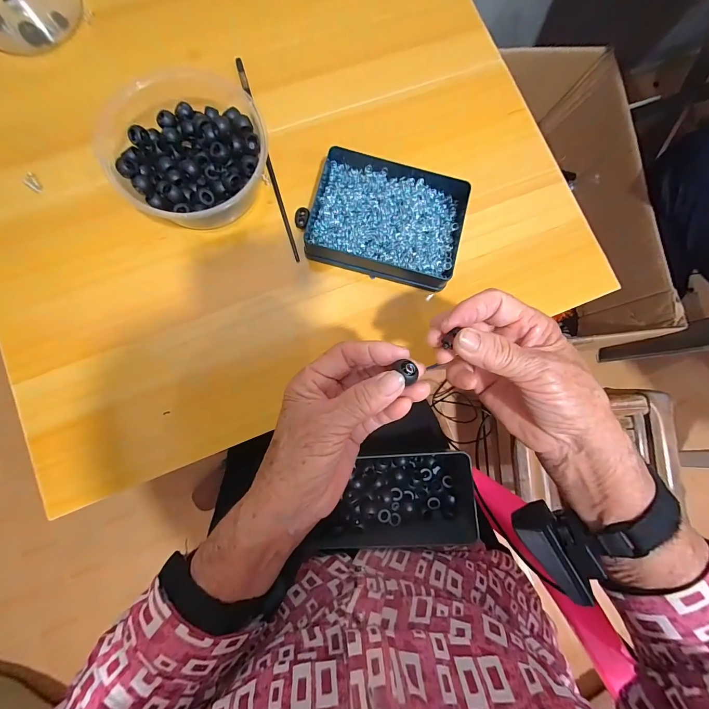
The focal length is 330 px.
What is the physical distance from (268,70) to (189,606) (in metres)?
0.50

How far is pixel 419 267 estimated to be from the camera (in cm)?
32.2

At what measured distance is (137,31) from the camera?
36.7cm

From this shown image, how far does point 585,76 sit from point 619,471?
80.0 centimetres

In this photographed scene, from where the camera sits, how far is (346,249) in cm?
32.7

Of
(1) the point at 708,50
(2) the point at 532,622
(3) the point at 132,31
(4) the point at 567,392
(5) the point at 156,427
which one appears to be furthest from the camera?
(1) the point at 708,50

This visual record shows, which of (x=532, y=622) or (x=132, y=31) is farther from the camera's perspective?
(x=132, y=31)

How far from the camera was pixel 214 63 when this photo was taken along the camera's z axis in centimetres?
35.5

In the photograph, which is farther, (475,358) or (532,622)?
(532,622)

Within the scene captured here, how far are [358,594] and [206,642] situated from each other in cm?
11.9

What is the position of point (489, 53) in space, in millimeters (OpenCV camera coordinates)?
(156, -348, 382)

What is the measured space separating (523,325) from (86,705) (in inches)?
14.65

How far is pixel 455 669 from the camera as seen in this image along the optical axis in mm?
213

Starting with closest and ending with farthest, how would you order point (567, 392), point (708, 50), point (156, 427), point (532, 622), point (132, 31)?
point (567, 392) < point (156, 427) < point (532, 622) < point (132, 31) < point (708, 50)

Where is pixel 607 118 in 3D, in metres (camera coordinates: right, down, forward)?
(0.474, -0.442, 0.621)

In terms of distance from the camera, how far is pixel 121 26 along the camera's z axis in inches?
14.48

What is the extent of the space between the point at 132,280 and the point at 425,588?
402 millimetres

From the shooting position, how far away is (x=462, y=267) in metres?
0.35

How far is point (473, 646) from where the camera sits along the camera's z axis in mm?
228

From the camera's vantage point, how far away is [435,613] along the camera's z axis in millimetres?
267

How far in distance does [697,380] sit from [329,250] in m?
1.09

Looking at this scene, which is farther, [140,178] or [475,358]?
[140,178]

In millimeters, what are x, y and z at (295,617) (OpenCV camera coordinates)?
(-53, 235, 296)
